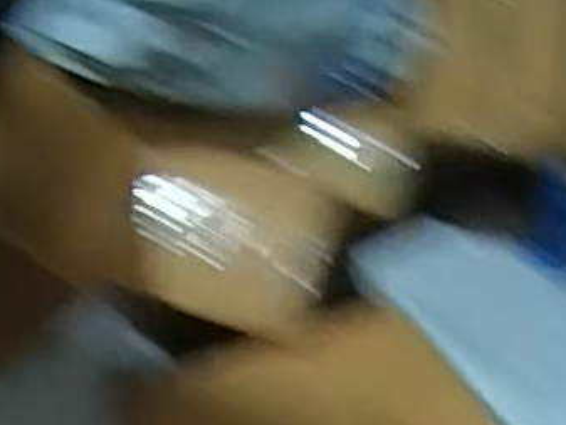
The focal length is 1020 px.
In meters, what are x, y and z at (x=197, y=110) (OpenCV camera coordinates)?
(-0.056, -0.067, 0.664)

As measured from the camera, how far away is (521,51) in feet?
2.135

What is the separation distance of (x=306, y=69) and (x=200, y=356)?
0.654ft

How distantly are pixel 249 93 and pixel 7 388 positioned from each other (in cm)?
24.0

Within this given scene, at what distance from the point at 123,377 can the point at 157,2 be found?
239mm

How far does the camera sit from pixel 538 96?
64.4 cm

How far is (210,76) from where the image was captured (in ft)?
2.149

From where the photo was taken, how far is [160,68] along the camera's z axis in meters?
0.636

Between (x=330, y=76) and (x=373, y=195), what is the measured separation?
3.65 inches

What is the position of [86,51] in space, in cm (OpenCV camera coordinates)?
(-12.2, -10.0, 62.9)

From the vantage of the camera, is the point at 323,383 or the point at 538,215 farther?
the point at 538,215

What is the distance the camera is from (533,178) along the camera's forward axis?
0.666m

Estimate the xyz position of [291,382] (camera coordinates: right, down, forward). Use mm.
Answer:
(5, 103, 628)

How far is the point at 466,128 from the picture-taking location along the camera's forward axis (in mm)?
659

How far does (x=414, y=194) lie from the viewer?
2.395 ft

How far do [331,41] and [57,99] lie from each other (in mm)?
183

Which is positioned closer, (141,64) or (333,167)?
(141,64)

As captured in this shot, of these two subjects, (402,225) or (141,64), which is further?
(402,225)

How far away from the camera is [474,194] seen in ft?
2.324

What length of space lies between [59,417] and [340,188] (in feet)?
0.787

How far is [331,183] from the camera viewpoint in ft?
2.307
